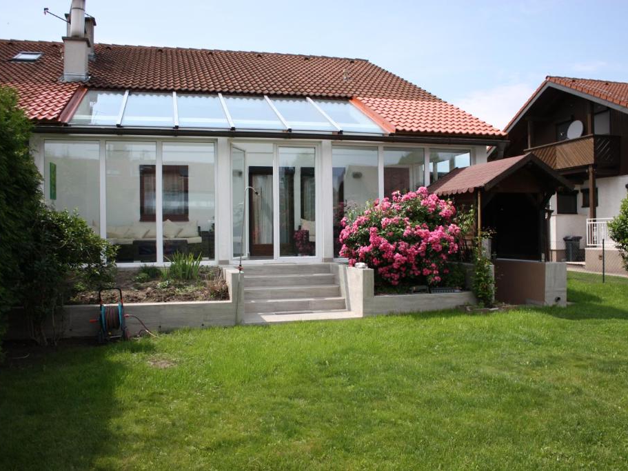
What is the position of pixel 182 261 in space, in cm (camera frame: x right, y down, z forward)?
(-245, 48, 965)

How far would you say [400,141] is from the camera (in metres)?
11.5

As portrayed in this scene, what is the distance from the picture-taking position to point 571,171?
21.4 m

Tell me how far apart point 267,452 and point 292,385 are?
1.40 metres

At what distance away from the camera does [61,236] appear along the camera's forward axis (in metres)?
7.28

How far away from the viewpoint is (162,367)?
5863 mm

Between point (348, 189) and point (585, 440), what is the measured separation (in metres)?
8.05

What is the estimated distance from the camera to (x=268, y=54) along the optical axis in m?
17.3

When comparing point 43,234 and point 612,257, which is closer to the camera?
point 43,234

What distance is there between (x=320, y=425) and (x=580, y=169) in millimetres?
20140

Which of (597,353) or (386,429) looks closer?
(386,429)

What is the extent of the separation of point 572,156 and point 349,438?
20.4 meters

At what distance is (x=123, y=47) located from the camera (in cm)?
1630

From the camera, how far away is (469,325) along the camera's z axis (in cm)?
786

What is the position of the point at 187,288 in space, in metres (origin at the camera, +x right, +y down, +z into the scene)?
(-2.19, 0.92, 8.95)

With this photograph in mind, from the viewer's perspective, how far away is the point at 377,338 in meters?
7.10

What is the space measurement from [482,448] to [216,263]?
758 cm

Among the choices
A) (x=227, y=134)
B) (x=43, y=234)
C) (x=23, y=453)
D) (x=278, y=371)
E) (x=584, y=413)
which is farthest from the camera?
(x=227, y=134)

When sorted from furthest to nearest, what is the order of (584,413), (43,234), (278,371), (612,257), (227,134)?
(612,257) → (227,134) → (43,234) → (278,371) → (584,413)

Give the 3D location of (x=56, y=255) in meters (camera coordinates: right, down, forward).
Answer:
(-3.52, 0.27, 7.06)

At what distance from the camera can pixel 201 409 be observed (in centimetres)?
470

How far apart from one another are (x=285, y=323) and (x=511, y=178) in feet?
17.2

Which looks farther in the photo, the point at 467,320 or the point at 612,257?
the point at 612,257
